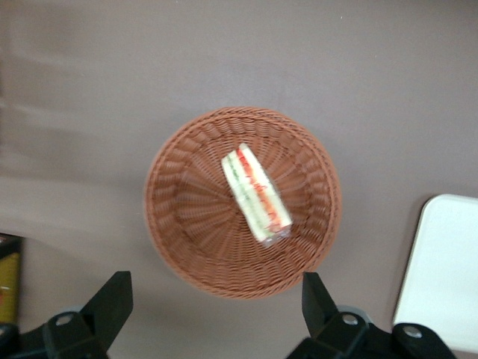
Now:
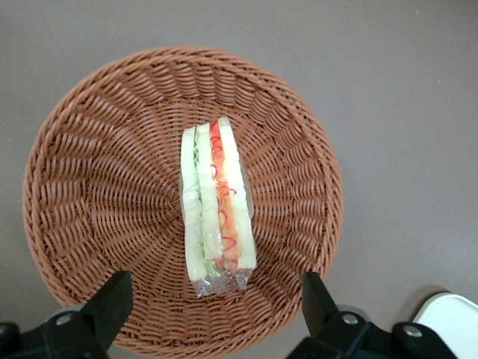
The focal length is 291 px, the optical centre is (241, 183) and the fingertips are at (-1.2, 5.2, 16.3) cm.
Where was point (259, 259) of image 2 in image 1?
[296, 219]
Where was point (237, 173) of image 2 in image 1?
[263, 175]
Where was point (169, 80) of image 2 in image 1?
[201, 134]
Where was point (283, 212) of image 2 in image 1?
[301, 184]
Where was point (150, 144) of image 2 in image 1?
[204, 175]
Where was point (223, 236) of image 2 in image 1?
[268, 213]
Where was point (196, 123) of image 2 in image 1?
[226, 152]
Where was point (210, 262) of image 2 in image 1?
[266, 229]
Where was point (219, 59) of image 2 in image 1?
[226, 113]
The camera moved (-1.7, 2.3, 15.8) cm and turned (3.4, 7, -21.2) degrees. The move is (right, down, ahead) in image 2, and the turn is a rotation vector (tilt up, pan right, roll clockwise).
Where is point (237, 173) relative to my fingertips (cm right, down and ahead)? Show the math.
Same point in image 1: (263, 175)
Lens distortion: small
Corrected for the turn = (263, 175) rotated by (-3.4, -7, 21.2) degrees = (226, 194)
Shift in y = 194 - 173 = 21 px
Pixels from centre = 194 - 183 = 11 px
Depth = (focal length · move down - pixels from centre · move ahead) / shift = (291 · 2.3 - 11 · 15.8) / 21 = (669.3 - 173.8) / 21 = 495.5 / 21 = 23.6 cm
Right of the camera = (x - centre x) · depth / focal length = (237 - 241) · 23.6 / 291 = -0.3 cm
Down from the camera = (y - centre y) · depth / focal length = (173 - 183) · 23.6 / 291 = -0.8 cm
Offset = (right, down, depth) - fingertips = (-0.3, -0.8, 23.6) - (-1.2, 5.2, 16.3) = (0.9, -6.0, 7.3) cm
Between the fingers? no
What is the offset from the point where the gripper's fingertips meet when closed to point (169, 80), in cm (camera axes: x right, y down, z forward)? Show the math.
Same point in image 1: (201, 134)
Lens distortion: small
Corrected for the turn = (201, 134) rotated by (-3.4, -7, 21.2) degrees = (183, 133)
Shift in y = 133 - 80 = 53 px
Pixels from centre = 133 - 183 = -50 px
Depth = (focal length · move down - pixels from centre · move ahead) / shift = (291 · 2.3 - (-50) · 15.8) / 53 = (669.3 - (-790)) / 53 = 1459.3 / 53 = 27.5 cm
Right of the camera = (x - centre x) · depth / focal length = (169 - 241) · 27.5 / 291 = -6.8 cm
Down from the camera = (y - centre y) · depth / focal length = (80 - 183) · 27.5 / 291 = -9.7 cm
Offset = (right, down, depth) - fingertips = (-6.8, -9.7, 27.5) - (-1.2, 5.2, 16.3) = (-5.6, -14.9, 11.2) cm
Between the fingers? no
